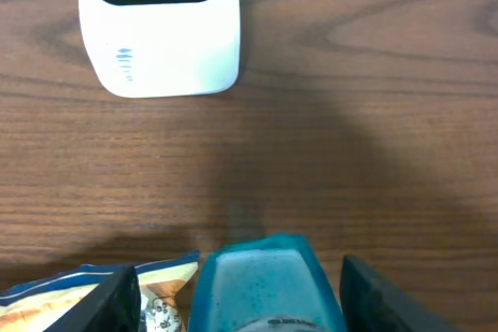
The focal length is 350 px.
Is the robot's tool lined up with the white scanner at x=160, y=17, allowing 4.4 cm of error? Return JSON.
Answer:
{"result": false}
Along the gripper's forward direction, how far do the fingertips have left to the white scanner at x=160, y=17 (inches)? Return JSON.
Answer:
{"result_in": 5.1}
